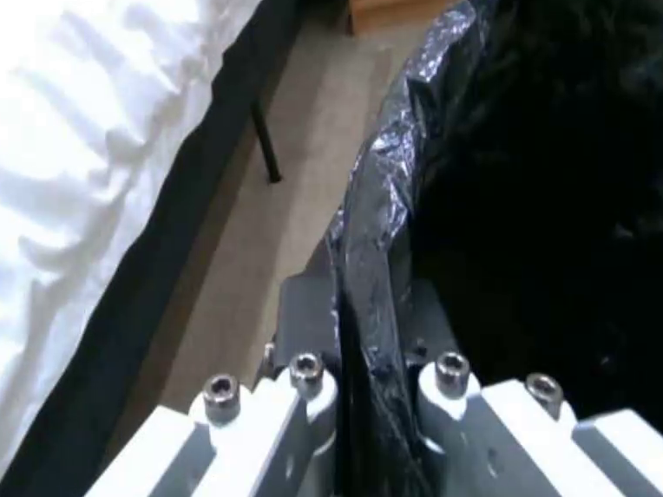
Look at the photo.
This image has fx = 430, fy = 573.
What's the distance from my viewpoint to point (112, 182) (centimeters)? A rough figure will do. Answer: I'd say 39 cm.
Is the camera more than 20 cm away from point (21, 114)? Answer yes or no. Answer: yes
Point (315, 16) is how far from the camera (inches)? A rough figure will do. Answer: The camera is 65 in from point (315, 16).
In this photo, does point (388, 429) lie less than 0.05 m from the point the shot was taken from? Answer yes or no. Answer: no
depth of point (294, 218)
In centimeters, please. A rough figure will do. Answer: I'd estimate 96 cm.
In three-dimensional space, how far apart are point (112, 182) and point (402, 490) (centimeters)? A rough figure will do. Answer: The distance is about 39 cm.
